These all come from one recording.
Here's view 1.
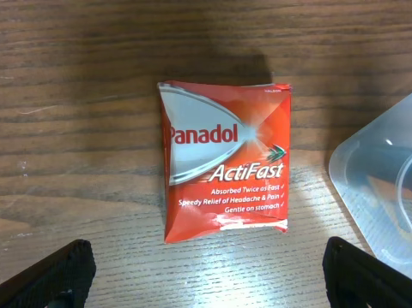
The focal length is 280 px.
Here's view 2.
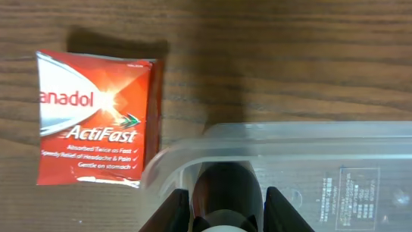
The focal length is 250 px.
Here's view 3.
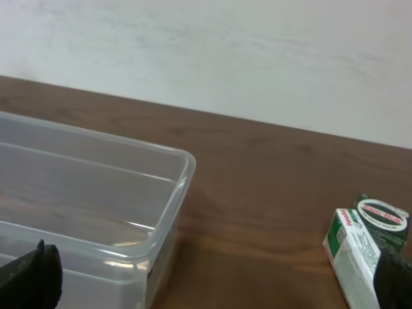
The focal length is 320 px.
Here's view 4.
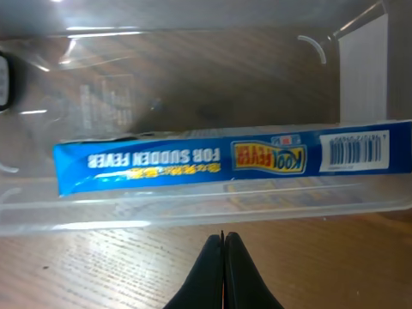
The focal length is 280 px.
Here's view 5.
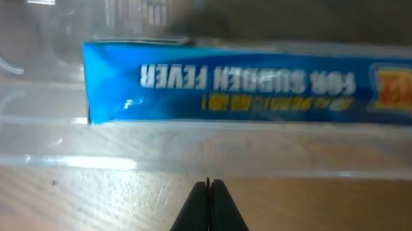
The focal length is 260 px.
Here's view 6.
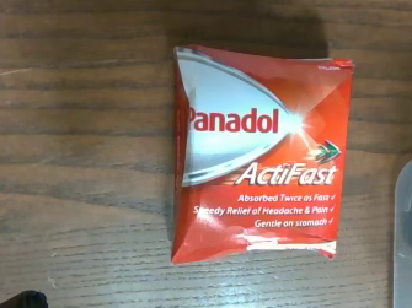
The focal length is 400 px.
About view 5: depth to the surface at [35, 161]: 0.199 meters
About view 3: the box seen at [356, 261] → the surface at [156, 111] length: 0.431 meters
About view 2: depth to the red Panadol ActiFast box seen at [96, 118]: 0.147 meters
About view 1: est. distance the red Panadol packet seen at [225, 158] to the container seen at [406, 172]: 0.142 meters
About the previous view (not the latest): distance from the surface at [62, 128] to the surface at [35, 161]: 0.035 meters
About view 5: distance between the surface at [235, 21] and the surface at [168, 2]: 0.045 meters
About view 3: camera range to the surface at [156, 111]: 0.595 meters
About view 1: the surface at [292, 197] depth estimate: 0.187 meters
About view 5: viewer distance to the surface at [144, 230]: 0.218 meters
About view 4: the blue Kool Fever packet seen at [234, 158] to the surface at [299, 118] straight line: 0.129 meters
